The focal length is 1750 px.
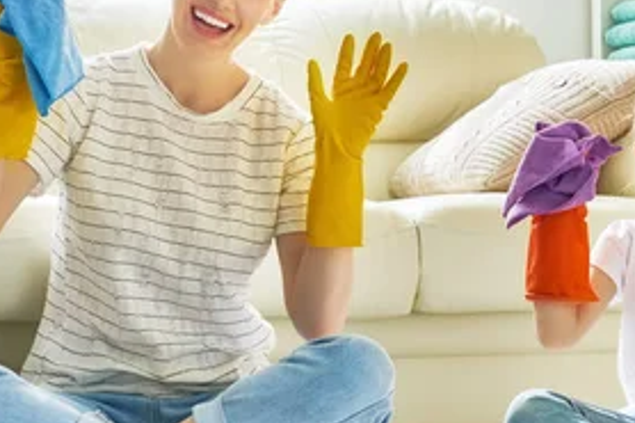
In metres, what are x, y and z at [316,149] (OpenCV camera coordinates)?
(0.00, -0.07, 2.09)

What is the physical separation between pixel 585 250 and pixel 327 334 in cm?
34

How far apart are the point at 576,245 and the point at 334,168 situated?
321mm

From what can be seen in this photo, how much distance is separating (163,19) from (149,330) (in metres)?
1.32

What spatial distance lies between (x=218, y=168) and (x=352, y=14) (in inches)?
53.2

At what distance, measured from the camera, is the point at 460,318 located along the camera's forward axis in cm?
277

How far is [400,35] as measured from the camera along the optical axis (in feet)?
11.2

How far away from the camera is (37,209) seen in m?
2.54

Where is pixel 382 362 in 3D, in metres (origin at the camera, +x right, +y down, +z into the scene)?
(0.08, 0.17, 2.04)

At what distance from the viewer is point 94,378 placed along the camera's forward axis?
2114mm

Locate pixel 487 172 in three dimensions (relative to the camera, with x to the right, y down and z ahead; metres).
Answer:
(0.29, -0.07, 2.93)

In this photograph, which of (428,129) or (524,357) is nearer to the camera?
(524,357)

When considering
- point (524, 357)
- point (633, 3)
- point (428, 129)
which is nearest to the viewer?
point (524, 357)

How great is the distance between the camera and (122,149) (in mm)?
2143

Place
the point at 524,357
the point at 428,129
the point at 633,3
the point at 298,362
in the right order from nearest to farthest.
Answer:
1. the point at 298,362
2. the point at 524,357
3. the point at 428,129
4. the point at 633,3

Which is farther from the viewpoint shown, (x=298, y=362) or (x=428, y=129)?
(x=428, y=129)

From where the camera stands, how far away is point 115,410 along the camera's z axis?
2.08m

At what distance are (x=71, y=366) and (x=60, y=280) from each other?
113 millimetres

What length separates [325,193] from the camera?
208 cm

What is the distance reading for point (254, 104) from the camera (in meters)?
2.20

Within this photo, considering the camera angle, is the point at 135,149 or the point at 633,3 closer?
the point at 135,149

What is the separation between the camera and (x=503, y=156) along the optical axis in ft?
9.58

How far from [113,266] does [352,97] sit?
35cm
